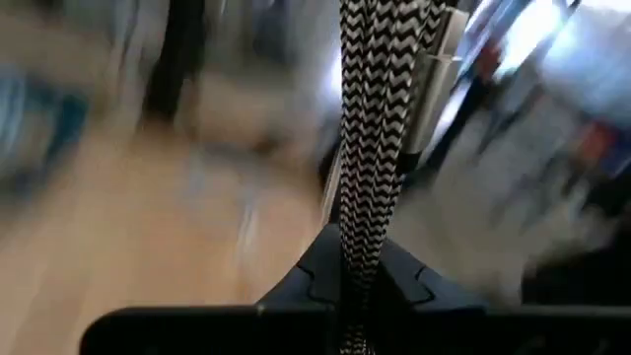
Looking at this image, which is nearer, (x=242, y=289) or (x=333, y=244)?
(x=333, y=244)

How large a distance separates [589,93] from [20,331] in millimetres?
3549

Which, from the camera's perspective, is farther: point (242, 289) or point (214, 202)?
point (214, 202)

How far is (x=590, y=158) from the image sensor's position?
2.55 meters

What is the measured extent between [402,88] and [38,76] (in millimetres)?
756

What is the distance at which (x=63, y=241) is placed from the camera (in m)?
0.43

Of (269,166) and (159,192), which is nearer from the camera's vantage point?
(159,192)

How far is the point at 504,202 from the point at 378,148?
10.129 ft

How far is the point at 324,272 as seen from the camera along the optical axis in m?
0.07

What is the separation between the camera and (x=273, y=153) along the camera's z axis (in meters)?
0.80

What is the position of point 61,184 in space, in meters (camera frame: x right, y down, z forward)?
(-0.386, 0.006, 0.475)

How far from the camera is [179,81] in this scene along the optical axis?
23.32 inches

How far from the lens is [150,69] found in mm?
573

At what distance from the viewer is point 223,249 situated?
54.3 cm

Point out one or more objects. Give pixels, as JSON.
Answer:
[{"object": "braided black-and-white cable", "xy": [374, 129]}]

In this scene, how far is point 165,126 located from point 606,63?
3.45 metres

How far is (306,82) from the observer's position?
1033mm

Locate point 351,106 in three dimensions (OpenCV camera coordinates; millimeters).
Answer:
(7, -15, 65)
